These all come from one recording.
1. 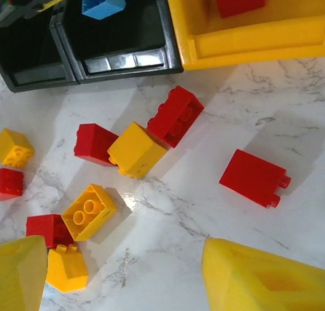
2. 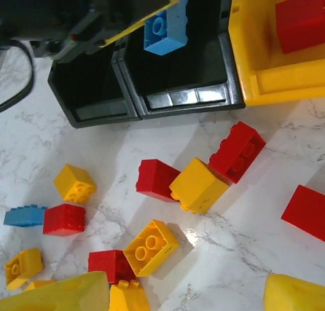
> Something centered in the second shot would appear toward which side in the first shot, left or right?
Left.
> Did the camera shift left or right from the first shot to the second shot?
Left.
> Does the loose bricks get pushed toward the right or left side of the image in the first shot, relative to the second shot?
Left.
